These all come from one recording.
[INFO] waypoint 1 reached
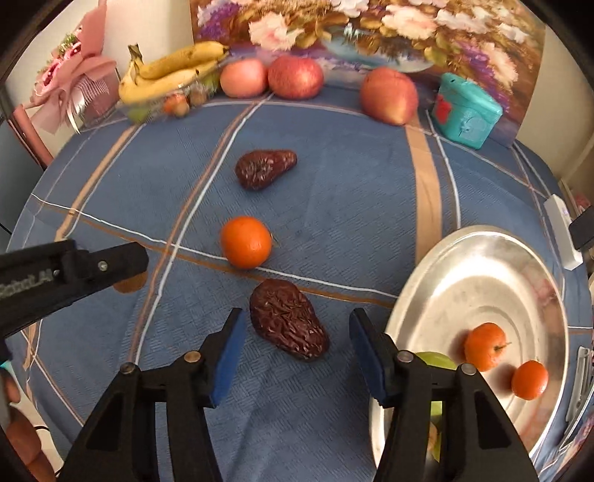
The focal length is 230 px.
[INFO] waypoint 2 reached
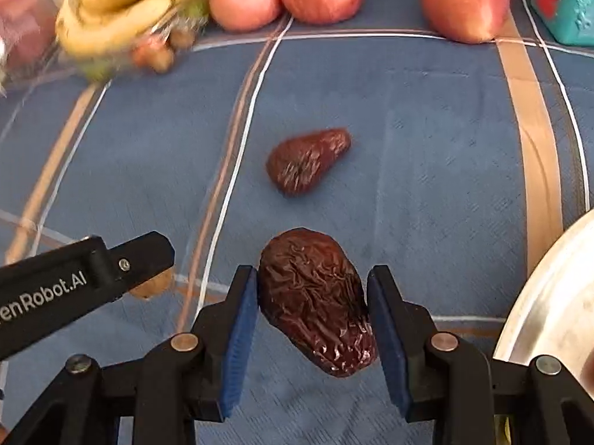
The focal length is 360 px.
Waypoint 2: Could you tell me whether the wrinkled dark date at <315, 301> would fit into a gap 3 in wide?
yep

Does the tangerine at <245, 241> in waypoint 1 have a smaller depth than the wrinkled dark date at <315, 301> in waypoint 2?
nope

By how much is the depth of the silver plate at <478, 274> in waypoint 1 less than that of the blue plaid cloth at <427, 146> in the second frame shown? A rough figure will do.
3 in

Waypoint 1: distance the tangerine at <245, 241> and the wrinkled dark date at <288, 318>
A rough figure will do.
~2 in

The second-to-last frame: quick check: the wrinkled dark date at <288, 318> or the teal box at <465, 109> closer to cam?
the wrinkled dark date

